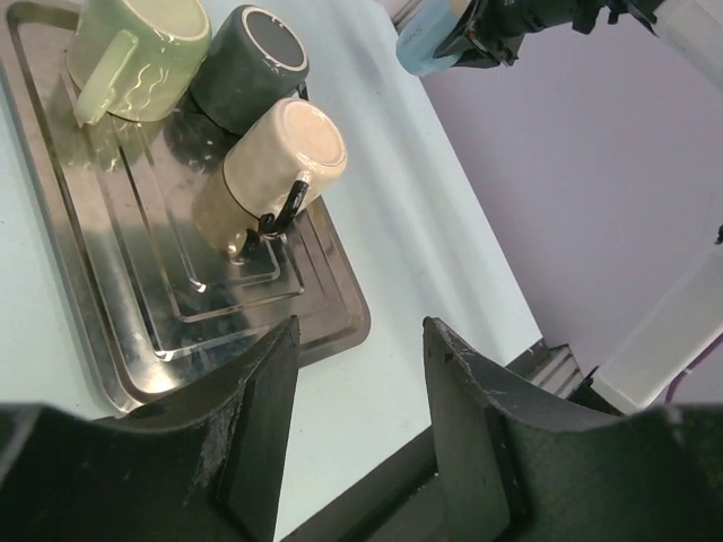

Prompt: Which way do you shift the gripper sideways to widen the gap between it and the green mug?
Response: Right

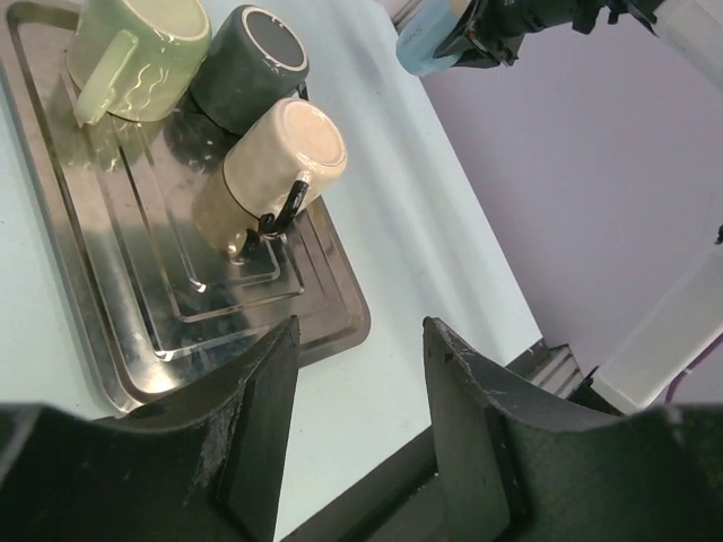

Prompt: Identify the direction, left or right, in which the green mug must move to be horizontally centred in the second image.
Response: Right

